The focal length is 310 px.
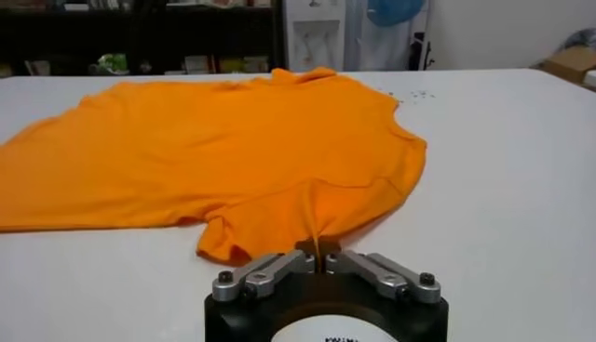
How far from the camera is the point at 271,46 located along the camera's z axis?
189.7 cm

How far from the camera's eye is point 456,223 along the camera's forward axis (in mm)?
269

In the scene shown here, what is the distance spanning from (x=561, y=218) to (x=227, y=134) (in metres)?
0.375

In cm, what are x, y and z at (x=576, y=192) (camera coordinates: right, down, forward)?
(27.2, 1.7, 29.9)

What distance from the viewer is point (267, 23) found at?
1.833 m

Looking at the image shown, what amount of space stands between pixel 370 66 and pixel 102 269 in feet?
6.656

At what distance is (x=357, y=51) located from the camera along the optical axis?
183.4 cm

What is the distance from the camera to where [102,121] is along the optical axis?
0.466 metres

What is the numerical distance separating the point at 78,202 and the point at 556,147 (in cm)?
54.3

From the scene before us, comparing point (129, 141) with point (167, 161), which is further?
point (129, 141)

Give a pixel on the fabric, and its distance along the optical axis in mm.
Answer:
[280, 149], 382 mm

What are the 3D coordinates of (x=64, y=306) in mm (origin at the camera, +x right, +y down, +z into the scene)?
(-162, 90, 209)

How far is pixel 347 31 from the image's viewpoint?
1798mm

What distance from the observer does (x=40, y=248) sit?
0.837ft

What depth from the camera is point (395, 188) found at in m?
0.302

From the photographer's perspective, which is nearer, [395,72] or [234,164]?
[234,164]

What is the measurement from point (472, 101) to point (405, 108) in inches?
4.64

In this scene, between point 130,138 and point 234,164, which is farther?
point 130,138
